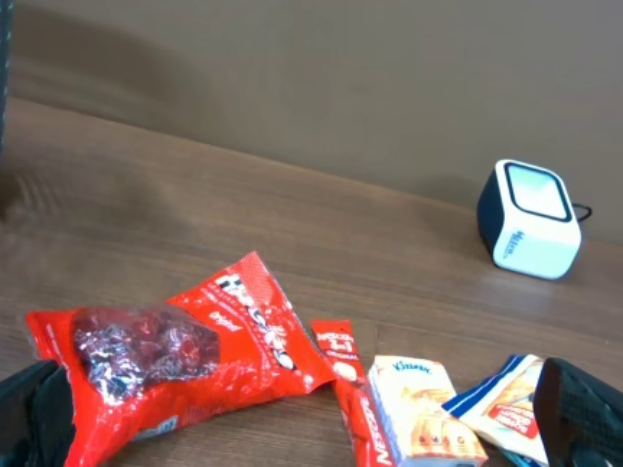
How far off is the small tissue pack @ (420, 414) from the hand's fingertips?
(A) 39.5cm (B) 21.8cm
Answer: (B) 21.8cm
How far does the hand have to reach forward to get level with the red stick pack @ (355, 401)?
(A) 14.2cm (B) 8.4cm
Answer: (A) 14.2cm
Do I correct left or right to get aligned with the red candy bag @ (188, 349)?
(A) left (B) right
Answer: (A) left
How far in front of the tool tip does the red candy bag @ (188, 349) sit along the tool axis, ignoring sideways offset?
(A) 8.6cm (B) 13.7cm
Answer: (B) 13.7cm
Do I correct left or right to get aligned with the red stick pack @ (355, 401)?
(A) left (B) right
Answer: (B) right
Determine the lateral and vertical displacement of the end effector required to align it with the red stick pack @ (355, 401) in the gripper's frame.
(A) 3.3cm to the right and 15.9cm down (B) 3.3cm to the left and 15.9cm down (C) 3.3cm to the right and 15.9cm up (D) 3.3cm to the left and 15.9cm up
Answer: (A) 3.3cm to the right and 15.9cm down
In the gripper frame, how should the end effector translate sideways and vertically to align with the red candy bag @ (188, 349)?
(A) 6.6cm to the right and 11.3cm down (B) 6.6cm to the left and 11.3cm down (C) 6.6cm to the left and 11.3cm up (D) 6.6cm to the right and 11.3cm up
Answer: (B) 6.6cm to the left and 11.3cm down
